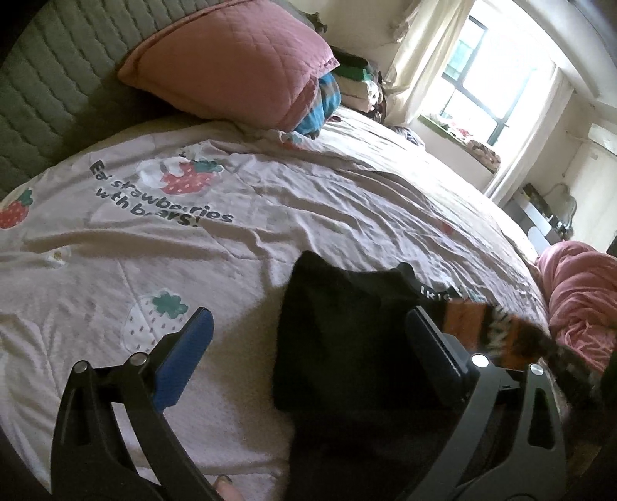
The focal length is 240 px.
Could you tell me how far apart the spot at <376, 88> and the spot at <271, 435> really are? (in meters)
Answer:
1.942
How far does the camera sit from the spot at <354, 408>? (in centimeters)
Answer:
17.1
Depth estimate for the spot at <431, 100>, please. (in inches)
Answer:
96.7
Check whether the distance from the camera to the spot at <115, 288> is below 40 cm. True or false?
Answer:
True.
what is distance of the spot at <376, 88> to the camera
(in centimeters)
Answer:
144.4
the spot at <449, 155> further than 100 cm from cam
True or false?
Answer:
True.
